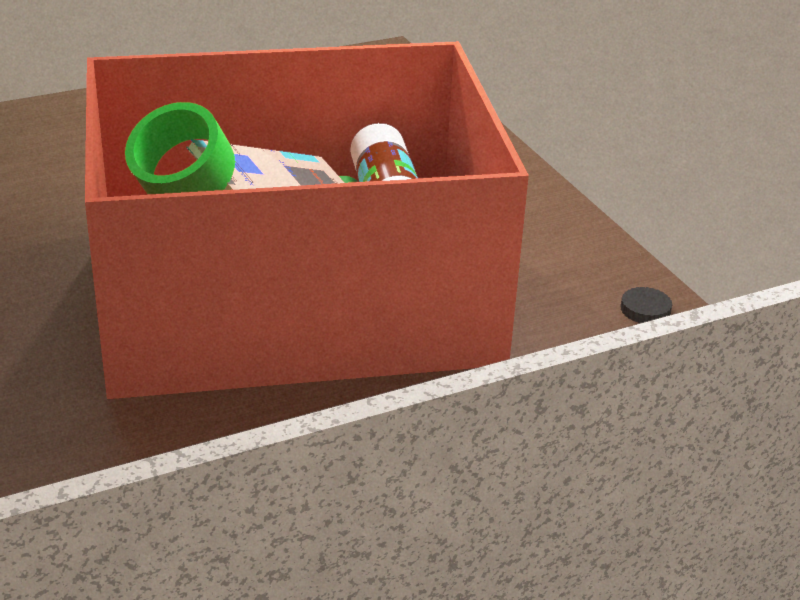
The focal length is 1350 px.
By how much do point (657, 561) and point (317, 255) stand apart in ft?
1.378

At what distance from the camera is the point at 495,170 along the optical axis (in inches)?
52.80

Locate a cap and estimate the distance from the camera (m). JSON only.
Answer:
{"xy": [645, 304], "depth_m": 1.449}

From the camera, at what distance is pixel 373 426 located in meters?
0.982

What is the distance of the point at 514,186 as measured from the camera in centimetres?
125.0

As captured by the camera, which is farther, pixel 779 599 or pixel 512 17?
pixel 512 17

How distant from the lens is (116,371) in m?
1.288

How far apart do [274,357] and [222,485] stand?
373mm

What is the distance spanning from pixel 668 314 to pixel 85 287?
626 millimetres

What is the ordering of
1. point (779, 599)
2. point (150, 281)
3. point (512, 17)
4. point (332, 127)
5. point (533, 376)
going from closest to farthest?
point (533, 376) < point (150, 281) < point (779, 599) < point (332, 127) < point (512, 17)

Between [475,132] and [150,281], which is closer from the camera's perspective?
[150,281]

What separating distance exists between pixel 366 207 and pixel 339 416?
311 mm

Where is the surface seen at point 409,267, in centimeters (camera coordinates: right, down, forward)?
(0.9, -3.1, 128.1)

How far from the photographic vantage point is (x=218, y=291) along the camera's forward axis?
125.7cm

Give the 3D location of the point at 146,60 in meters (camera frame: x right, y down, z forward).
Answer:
(-0.267, -0.253, 1.428)

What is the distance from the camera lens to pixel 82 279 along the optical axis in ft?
4.826

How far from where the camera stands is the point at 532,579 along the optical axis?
1.168 m

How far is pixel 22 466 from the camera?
4.008 feet
